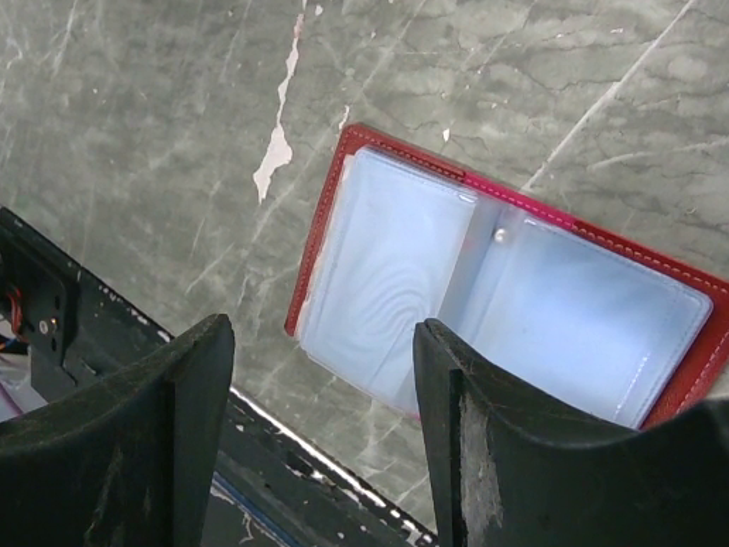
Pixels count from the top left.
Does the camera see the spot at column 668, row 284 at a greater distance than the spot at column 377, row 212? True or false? False.
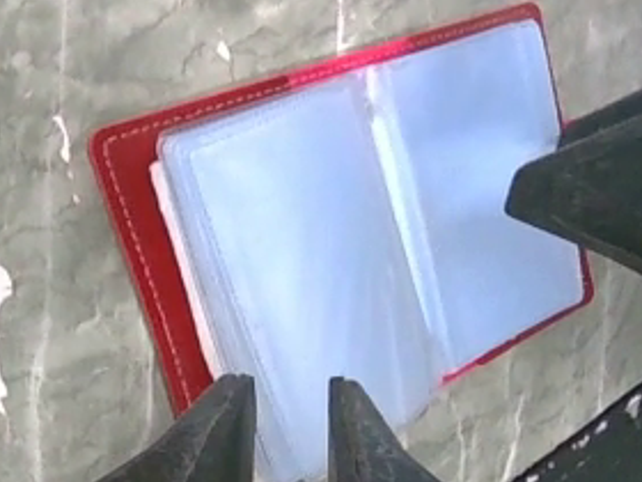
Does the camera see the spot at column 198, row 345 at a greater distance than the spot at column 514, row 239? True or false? False.
